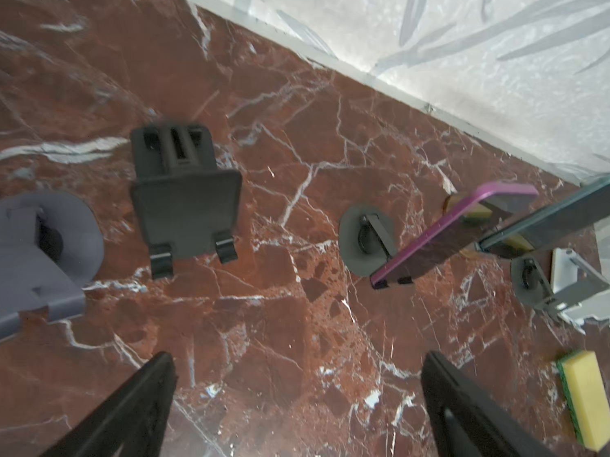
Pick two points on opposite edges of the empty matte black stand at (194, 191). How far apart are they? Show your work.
True size ≈ 6.9 cm
Edge pixels: (134, 207), (242, 179)
Size in the image = √((242 − 134)² + (207 − 179)²) = 112 px
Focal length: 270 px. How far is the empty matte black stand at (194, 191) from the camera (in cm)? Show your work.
Depth = focal length × true size ÷ size in the image = 270 × 6.9 ÷ 112 = 16.6 cm
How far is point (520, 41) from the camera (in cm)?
35.0
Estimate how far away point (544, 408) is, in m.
0.410
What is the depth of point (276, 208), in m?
0.297
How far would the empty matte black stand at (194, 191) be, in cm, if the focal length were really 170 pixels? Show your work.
Depth = focal length × true size ÷ size in the image = 170 × 6.9 ÷ 112 = 10.5 cm
